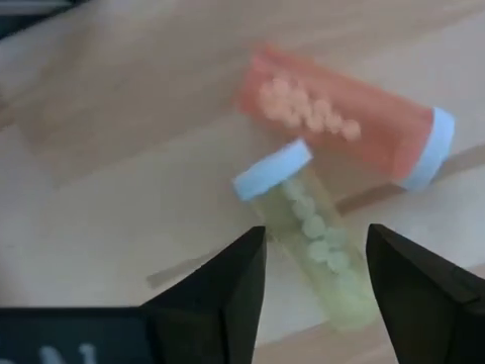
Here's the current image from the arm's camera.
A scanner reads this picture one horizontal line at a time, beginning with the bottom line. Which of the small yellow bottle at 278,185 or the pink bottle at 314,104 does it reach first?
the small yellow bottle

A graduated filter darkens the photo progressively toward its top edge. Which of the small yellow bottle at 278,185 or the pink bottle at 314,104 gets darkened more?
the pink bottle

